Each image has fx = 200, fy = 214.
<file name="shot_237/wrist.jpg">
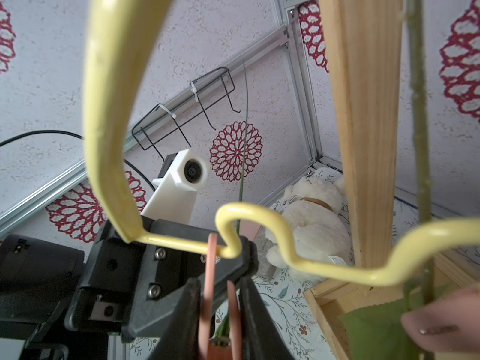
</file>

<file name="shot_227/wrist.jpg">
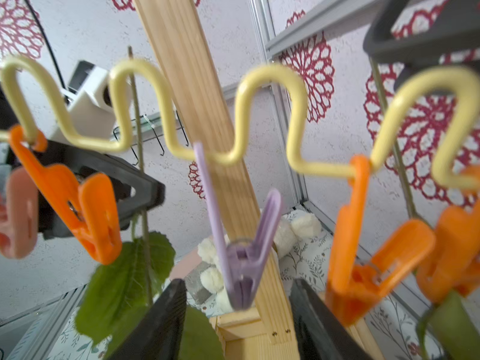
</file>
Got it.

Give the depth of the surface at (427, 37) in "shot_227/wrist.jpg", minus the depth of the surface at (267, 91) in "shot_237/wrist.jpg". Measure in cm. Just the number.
-45.1
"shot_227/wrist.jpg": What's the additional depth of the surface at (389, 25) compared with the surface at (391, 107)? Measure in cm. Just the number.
7.0
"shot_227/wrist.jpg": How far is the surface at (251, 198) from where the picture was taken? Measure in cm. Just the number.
23.3
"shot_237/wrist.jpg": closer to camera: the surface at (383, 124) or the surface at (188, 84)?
surface at (383, 124)
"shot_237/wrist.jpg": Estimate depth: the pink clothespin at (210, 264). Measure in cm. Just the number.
8.7
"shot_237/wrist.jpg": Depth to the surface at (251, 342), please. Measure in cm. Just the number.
7.0
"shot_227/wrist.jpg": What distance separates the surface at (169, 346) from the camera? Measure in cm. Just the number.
7.2
